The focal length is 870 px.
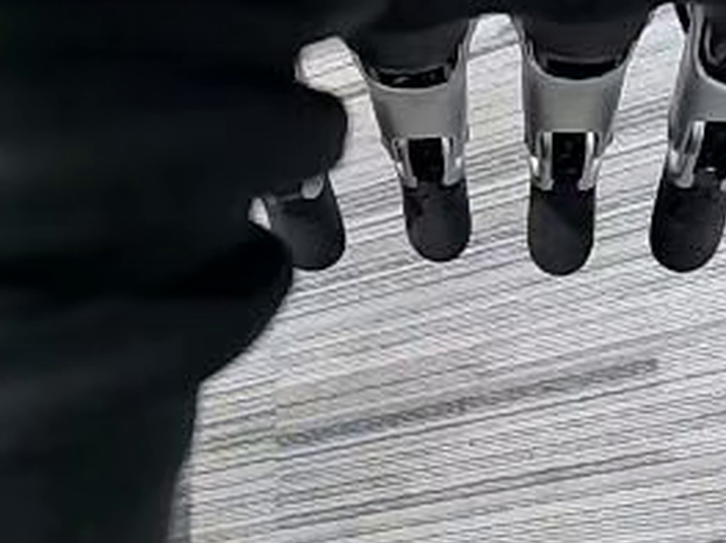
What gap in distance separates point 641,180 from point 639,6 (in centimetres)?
58.1

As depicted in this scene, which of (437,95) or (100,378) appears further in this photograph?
(437,95)

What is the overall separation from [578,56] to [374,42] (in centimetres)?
3.6

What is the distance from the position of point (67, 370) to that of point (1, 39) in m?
0.019

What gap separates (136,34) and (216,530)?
705mm

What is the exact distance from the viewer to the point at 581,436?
1.943 ft

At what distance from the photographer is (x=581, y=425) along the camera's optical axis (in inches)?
23.43

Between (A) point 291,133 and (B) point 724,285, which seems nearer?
(A) point 291,133

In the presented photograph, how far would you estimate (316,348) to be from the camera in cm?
73.2

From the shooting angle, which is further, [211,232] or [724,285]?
[724,285]

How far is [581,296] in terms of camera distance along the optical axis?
632mm

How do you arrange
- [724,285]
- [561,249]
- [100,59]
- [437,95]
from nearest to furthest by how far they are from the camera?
[100,59] → [437,95] → [561,249] → [724,285]

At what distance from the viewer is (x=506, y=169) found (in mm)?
705

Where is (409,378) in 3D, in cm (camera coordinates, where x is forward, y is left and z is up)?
(67.8, -3.7, -8.5)

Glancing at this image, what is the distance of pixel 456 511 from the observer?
2.030 feet

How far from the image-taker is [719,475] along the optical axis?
53.7cm

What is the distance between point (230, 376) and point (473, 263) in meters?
0.234

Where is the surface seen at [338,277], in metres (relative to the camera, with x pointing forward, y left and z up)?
(0.747, 0.019, -0.006)

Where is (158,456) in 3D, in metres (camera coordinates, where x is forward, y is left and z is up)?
(0.065, 0.015, -0.014)

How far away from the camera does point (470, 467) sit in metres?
0.625

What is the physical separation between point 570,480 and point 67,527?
56.5 centimetres

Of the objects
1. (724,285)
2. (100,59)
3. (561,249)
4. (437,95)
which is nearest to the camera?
(100,59)

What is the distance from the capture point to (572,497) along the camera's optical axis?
580mm
